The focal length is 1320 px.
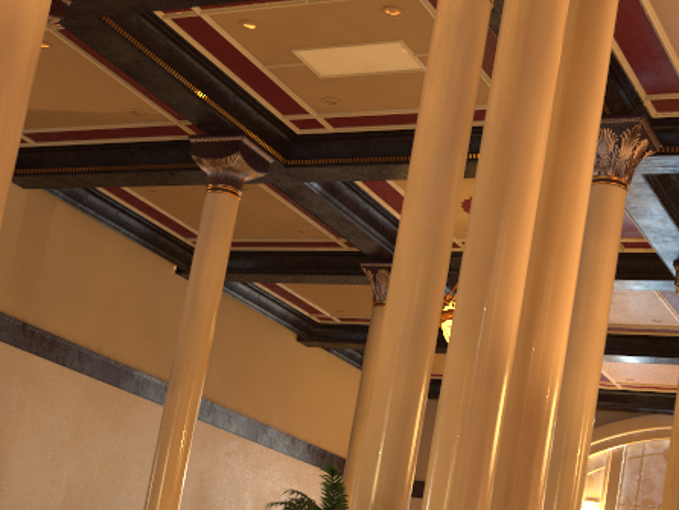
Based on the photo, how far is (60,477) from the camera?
17.0 metres

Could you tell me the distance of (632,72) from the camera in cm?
1145

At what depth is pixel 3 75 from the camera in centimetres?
357

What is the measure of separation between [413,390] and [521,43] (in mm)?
2098

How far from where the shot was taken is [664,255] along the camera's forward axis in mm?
14968

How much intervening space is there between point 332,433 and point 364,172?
1053 cm

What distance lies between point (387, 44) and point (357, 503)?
5030mm

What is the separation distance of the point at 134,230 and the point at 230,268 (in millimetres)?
1612

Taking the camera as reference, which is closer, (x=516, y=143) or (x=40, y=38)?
(x=40, y=38)

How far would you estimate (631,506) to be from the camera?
23.4 metres

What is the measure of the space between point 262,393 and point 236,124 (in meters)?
8.93

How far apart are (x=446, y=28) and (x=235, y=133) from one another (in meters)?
5.01

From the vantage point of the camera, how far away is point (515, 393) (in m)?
7.62

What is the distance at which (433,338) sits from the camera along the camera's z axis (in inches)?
321

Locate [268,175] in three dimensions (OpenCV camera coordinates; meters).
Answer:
(-0.76, -0.84, 14.46)

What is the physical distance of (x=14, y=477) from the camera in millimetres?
16176

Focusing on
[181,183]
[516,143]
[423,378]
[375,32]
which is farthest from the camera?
[181,183]

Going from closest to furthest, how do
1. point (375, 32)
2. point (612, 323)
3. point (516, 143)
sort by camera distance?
point (516, 143)
point (375, 32)
point (612, 323)

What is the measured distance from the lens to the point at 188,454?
12.8 m

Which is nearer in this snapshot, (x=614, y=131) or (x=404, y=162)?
(x=614, y=131)

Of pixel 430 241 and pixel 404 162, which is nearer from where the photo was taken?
pixel 430 241

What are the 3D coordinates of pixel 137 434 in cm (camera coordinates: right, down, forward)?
(-279, 254, 1845)

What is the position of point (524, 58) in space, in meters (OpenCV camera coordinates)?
(0.98, -1.04, 7.35)
